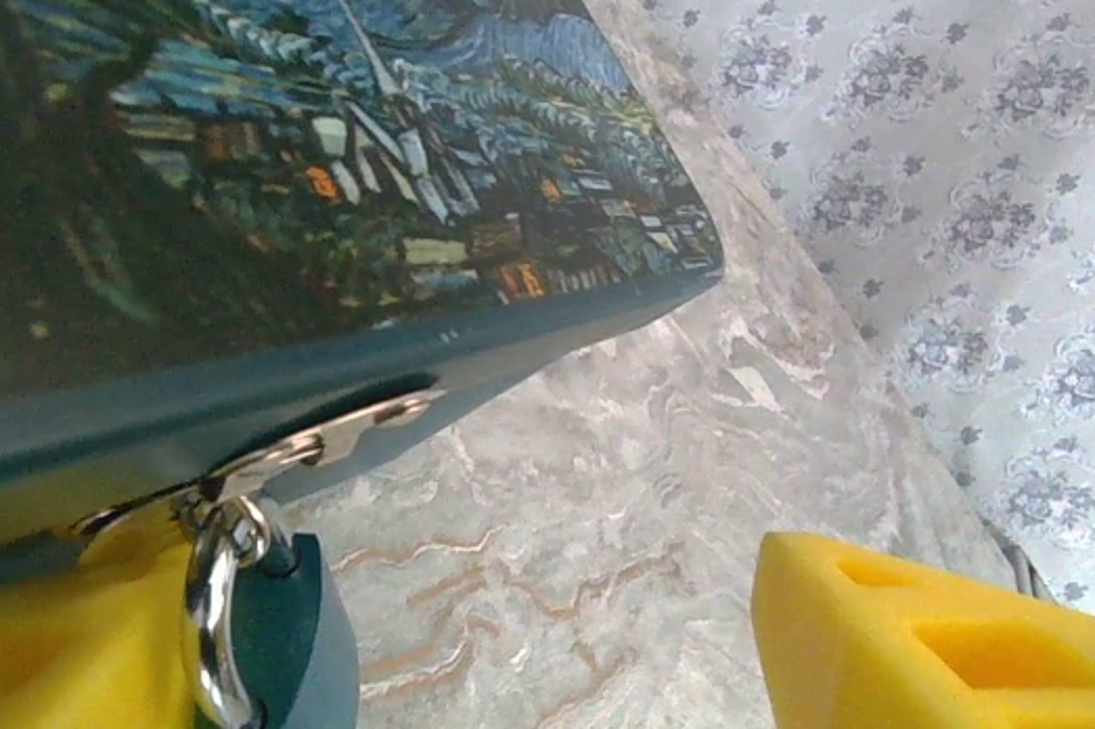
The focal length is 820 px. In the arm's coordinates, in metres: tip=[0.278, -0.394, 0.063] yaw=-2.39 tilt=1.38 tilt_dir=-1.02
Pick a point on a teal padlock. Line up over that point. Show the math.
Teal padlock: at (269, 656)
Spot straight below the gripper: (254, 693)
Gap right in the picture ~ -0.017 m
Gap up in the picture ~ -0.010 m, ignoring height (the point only appears above the landing spot because of the viewpoint)
Picture right, in the arm's axes = (cos(yaw), sin(yaw)) = (cos(-2.39), sin(-2.39)) = (-0.731, -0.683)
Picture up, in the arm's axes = (-sin(yaw), cos(yaw)) = (0.683, -0.731)
Move = gap right * picture right + gap up * picture up = -0.017 * (-0.731, -0.683) + (-0.010) * (0.683, -0.731) = (0.006, 0.019) m
Goal = tip + move = (0.278, -0.394) + (0.006, 0.019) = (0.284, -0.375) m
Distance to move = sqrt(0.006**2 + 0.019**2) = 0.01992 m
Already lined up (within 0.02 m)? 0.01992 < 0.02, so yes
